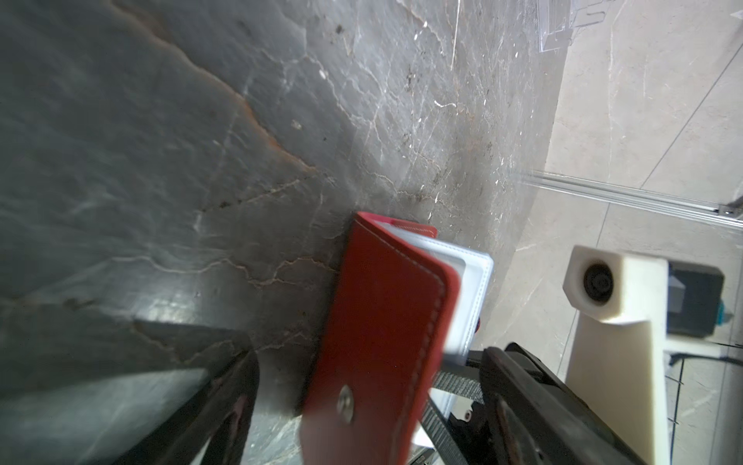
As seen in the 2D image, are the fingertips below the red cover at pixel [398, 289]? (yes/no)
Yes
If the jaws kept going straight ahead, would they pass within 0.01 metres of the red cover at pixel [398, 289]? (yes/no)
No
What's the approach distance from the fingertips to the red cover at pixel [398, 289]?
1 centimetre
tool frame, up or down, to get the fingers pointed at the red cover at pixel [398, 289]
Up
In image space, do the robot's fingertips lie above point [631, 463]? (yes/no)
Yes
